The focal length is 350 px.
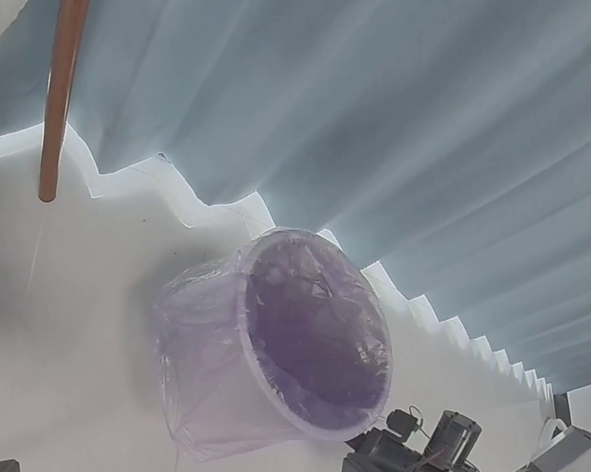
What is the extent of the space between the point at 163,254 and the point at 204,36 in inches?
14.59

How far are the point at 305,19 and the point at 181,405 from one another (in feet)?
1.69

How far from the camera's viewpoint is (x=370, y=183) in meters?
0.64

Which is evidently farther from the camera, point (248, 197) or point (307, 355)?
point (248, 197)

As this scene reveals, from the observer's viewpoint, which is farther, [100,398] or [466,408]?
[466,408]

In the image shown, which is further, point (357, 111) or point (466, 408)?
point (466, 408)

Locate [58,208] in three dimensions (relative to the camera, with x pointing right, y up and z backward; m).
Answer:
(-0.405, 0.062, -0.516)

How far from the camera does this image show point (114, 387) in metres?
0.42

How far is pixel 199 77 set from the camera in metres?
0.53

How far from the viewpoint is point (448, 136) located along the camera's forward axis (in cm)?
53.7

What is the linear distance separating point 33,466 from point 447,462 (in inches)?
21.49

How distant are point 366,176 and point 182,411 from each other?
481mm

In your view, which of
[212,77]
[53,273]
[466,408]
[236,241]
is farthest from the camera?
[466,408]

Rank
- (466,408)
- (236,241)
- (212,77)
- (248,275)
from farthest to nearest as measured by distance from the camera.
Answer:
1. (466,408)
2. (236,241)
3. (212,77)
4. (248,275)

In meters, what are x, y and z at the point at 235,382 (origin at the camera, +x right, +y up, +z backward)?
(-0.054, -0.143, -0.320)

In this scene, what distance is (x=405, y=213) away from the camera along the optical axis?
2.559ft

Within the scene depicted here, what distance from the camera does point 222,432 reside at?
0.36m

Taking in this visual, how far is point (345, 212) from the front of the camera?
702 mm

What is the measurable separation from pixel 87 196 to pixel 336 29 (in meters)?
0.49

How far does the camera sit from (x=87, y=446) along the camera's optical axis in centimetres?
35.3

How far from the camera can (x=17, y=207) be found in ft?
1.53

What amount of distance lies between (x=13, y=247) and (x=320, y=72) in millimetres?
531

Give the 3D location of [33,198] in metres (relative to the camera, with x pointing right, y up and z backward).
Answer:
(-0.447, 0.084, -0.495)
